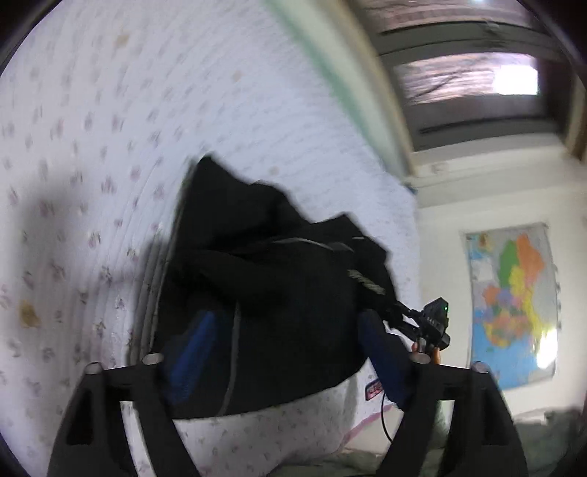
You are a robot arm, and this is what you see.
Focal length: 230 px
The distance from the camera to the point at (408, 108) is 30 in.
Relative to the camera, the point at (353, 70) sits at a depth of 21 in.
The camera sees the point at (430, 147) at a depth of 37 in.
